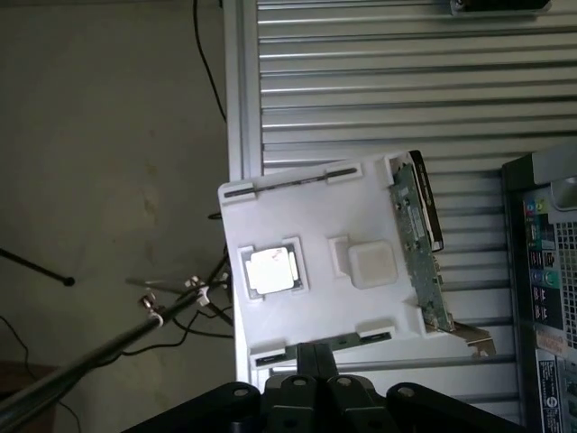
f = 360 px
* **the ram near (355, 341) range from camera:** 0.353 metres
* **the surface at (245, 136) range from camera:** 0.391 metres
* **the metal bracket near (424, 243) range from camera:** 0.305 metres
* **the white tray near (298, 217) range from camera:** 0.375 metres
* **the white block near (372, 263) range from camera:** 0.230 metres
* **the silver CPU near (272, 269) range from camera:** 0.358 metres
